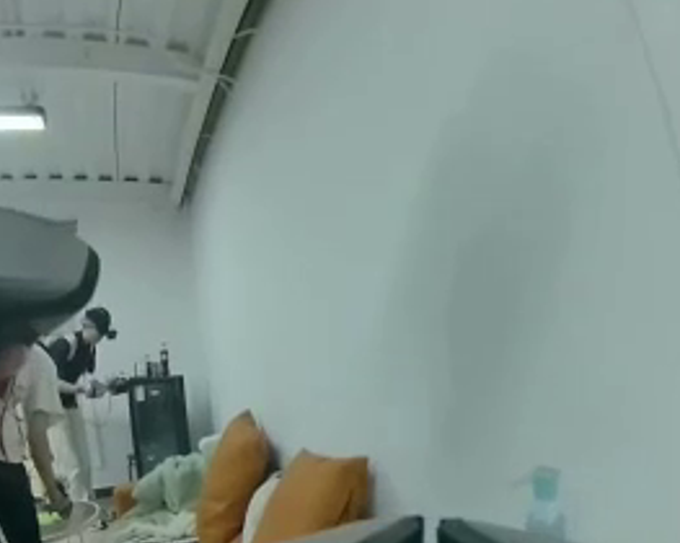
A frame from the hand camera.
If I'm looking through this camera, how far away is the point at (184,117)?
292.2 centimetres

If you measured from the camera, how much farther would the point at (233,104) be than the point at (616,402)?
187.7 centimetres

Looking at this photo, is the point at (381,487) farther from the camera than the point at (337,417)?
no

